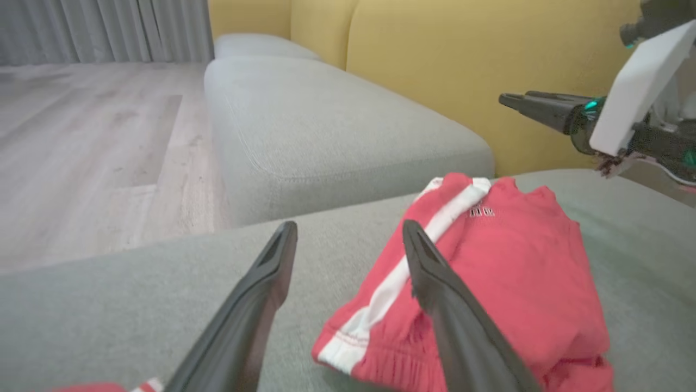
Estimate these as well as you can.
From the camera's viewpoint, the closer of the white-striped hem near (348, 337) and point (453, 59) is the white-striped hem near (348, 337).
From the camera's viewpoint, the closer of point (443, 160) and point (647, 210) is point (647, 210).
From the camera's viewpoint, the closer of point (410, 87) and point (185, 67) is point (410, 87).
